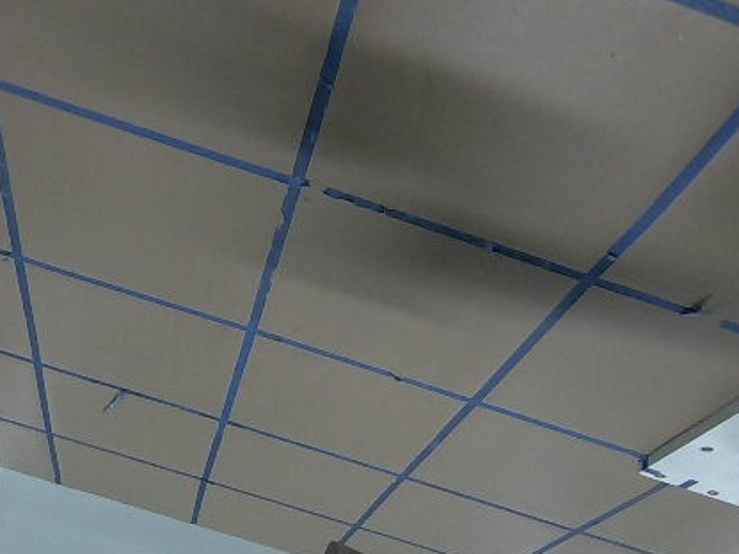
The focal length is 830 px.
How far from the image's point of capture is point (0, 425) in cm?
119.7

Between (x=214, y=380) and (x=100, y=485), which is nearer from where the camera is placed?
(x=214, y=380)

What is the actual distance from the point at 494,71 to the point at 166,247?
1.157ft

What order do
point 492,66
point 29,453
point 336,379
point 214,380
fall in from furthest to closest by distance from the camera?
point 29,453
point 214,380
point 336,379
point 492,66

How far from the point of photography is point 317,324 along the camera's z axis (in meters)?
0.79

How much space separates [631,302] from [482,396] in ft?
0.72

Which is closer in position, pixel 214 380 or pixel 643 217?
pixel 643 217

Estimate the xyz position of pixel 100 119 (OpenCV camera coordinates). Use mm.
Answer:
(-202, -118, 616)

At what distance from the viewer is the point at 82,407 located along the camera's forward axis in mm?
1075

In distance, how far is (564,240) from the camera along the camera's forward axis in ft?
2.06

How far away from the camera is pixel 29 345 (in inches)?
37.59

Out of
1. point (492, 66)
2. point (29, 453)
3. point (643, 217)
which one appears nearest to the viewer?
point (492, 66)

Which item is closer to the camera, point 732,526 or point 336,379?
point 336,379

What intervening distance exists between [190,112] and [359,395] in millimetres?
405

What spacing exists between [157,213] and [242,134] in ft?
0.46

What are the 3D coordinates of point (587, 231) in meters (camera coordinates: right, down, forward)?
(0.158, -0.033, 0.614)

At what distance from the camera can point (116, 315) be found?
0.85m

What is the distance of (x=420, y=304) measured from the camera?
731 millimetres

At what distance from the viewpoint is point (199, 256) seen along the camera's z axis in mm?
738

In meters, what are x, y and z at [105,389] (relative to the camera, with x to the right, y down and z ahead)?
(-0.332, 0.142, 1.018)

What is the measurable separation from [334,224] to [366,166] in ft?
0.25

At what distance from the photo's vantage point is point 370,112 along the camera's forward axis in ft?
1.84

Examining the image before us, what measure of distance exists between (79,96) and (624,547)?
88.8cm
